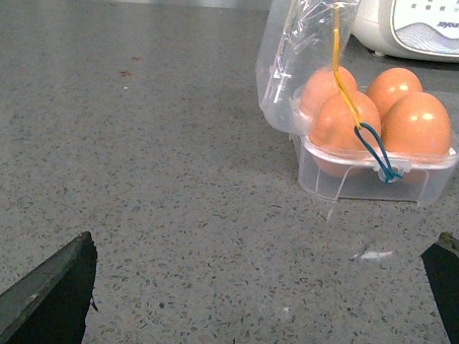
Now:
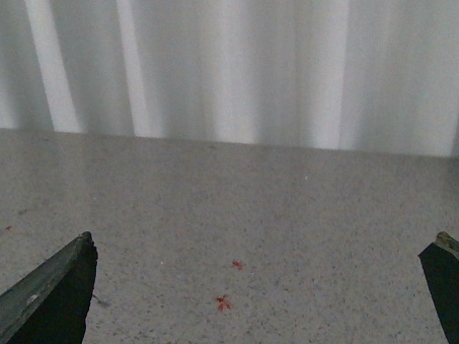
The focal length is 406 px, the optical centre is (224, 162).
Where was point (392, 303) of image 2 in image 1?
[246, 74]
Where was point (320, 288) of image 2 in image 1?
[196, 69]
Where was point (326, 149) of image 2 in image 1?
[213, 8]
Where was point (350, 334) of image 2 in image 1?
[214, 85]
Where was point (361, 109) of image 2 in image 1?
out of view
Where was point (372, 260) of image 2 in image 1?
[236, 58]
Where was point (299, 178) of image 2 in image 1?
[188, 24]
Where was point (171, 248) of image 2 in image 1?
[80, 56]
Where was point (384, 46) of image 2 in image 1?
out of view
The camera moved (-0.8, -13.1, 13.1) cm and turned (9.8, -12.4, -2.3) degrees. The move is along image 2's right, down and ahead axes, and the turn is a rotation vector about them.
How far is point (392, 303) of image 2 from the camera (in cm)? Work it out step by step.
Match in image 1: (246, 74)
Lens distortion: small
With the camera's turn undone = (246, 74) rotated by (-9.8, 12.4, 2.3) degrees = (338, 146)
Disparity in y = 146 - 303 = -157 px
Pixels from centre = 146 - 162 = -16 px
Depth = (focal length * move down - pixels from centre * move ahead) / disparity = (406 * (-13.1) - (-16) * 13.1) / (-157) = (-5318.6 - (-209.6)) / (-157) = -5109 / (-157) = 32.5 cm
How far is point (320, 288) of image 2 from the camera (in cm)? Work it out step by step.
Match in image 1: (196, 69)
Lens distortion: small
With the camera's turn undone = (196, 69) rotated by (-9.8, 12.4, 2.3) degrees = (286, 140)
Disparity in y = 140 - 288 = -148 px
Pixels from centre = 140 - 162 = -22 px
Depth = (focal length * move down - pixels from centre * move ahead) / disparity = (406 * (-13.1) - (-22) * 13.1) / (-148) = (-5318.6 - (-288.2)) / (-148) = -5030.4 / (-148) = 34.0 cm
